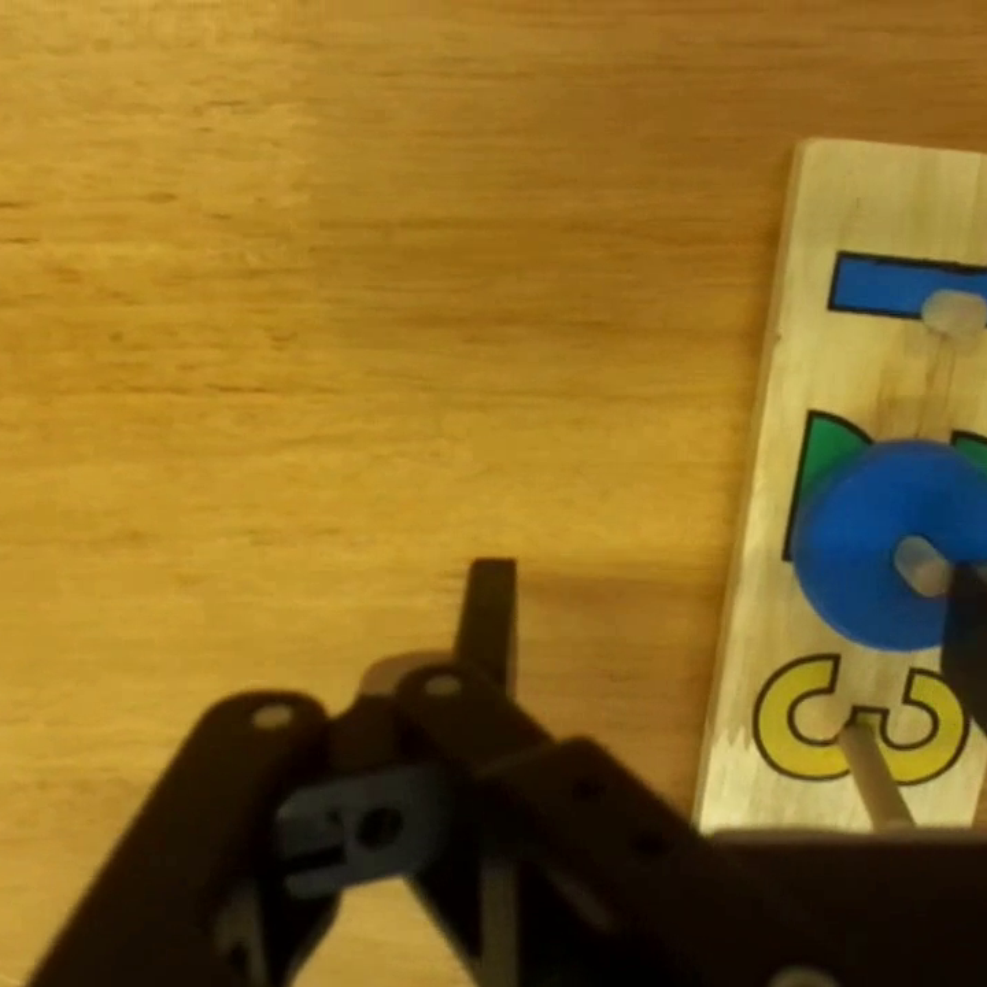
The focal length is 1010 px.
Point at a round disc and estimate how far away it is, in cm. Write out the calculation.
Location: (849, 529)
Endpoints: (824, 620), (972, 464)
Apparent span = sqrt((972 - 824)^2 + (620 - 464)^2) = 215 px
Actual span ≈ 3.8 cm
Distance from the camera = focal length * actual span / apparent span = 1010 * 3.8 / 215 = 17.9 cm
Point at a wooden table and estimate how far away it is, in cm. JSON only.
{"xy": [93, 410], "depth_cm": 19.5}
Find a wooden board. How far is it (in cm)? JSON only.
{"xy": [849, 363], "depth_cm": 18.3}
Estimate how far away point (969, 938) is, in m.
0.083
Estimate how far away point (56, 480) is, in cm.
19.9
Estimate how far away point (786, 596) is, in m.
0.194
